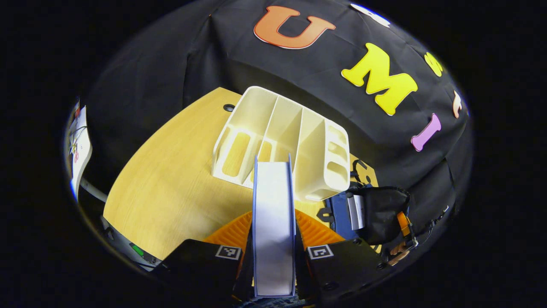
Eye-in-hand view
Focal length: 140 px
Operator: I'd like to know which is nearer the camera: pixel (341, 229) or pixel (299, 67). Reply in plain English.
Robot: Pixel (341, 229) sits closer.
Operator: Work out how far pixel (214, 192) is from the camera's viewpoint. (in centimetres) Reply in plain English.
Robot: Close to 29.0 cm.
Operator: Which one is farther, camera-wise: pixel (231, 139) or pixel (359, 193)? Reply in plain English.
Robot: Pixel (359, 193) is more distant.
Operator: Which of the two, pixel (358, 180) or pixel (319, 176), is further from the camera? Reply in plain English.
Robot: Pixel (358, 180) is further away.
